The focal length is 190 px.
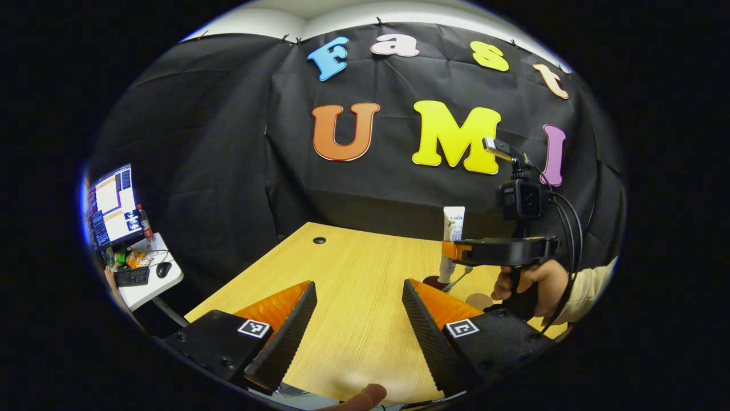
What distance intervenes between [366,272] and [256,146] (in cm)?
70.0

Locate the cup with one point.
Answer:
[435,283]

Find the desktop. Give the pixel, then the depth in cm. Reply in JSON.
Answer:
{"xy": [353, 274], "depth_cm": 51.1}

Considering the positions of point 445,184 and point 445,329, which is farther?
point 445,184

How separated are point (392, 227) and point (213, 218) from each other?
0.74 meters

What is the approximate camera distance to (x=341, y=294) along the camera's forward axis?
0.43 metres

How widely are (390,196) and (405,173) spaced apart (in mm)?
116

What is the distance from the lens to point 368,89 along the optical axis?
58.9cm

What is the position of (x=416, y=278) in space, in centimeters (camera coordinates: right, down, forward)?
(16.0, 23.7, 50.1)

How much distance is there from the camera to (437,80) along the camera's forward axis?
0.50 meters

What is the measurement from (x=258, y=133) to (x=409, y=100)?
62.9cm

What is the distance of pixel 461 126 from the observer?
0.53m

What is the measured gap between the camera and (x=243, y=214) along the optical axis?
661mm

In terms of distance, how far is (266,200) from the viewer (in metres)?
0.75

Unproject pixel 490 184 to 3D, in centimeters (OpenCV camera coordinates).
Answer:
(47.4, -11.0, 56.1)

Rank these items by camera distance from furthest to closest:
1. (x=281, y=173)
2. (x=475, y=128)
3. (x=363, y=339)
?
(x=281, y=173) → (x=475, y=128) → (x=363, y=339)

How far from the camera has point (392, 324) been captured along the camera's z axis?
1.102 ft

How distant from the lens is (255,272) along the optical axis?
0.46 meters
